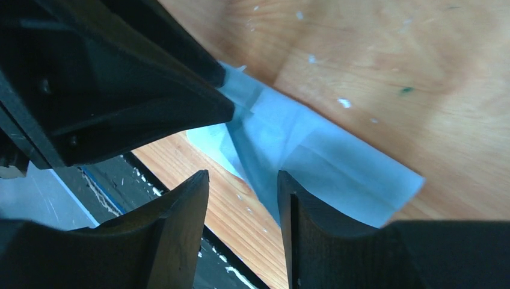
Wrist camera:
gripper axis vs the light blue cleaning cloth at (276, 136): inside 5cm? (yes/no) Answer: yes
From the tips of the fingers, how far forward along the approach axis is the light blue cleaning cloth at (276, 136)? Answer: 1.4cm in the pointing direction.
